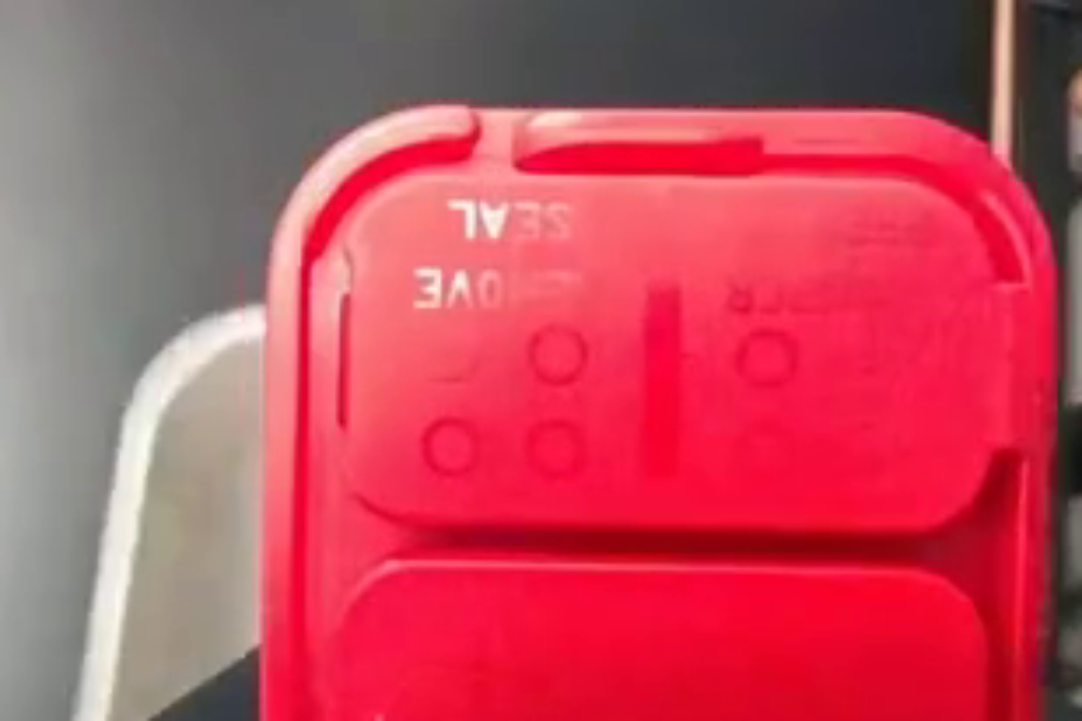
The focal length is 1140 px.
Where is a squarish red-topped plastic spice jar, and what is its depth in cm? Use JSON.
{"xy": [653, 607], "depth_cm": 6.4}
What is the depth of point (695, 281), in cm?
6.4
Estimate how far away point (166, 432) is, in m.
0.210
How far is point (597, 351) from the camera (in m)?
0.064
